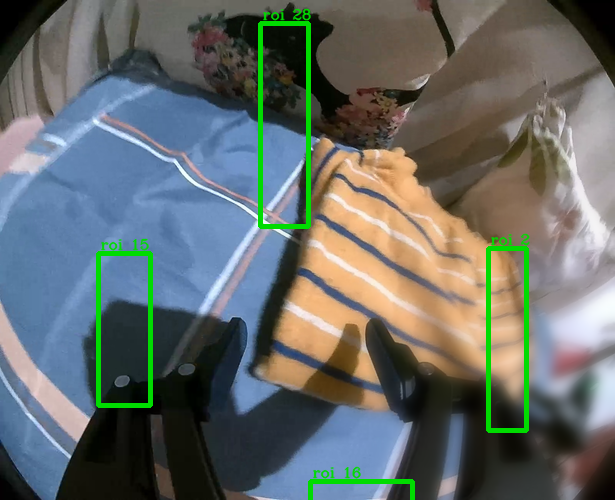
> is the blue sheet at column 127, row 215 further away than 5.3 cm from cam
Yes
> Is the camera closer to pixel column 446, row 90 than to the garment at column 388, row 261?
No
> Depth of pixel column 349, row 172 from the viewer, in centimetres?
About 17.2 cm from the camera.
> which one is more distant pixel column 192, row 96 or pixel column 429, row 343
Pixel column 192, row 96.
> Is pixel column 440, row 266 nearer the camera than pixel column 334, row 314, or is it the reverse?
Looks like pixel column 334, row 314.
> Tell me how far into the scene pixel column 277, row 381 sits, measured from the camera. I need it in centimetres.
Maybe 11.0 cm.
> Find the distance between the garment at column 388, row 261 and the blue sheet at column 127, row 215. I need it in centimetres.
Just about 18.3 cm.
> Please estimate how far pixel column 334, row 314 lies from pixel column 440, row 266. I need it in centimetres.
Estimated: 11.6 cm.
